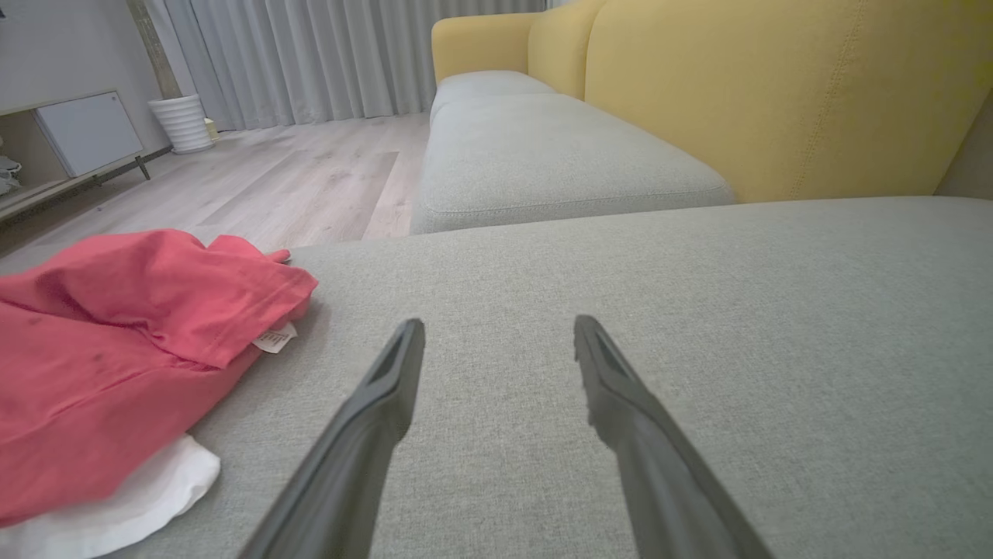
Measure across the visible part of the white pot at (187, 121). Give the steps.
Physical size ≈ 27.5 cm
Opposite edges: (164, 129), (204, 117)
Apparent size = √((204 - 164)² + (129 - 117)²) = 42 px
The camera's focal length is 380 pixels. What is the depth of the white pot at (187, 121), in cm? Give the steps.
Depth = focal length × physical size / apparent size = 380 × 27.5 / 42 = 248.8 cm
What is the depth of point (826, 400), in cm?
20.8
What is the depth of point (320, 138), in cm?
280.0
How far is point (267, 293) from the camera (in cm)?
25.1
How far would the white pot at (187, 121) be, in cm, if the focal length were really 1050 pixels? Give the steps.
Depth = focal length × physical size / apparent size = 1050 × 27.5 / 42 = 687.5 cm
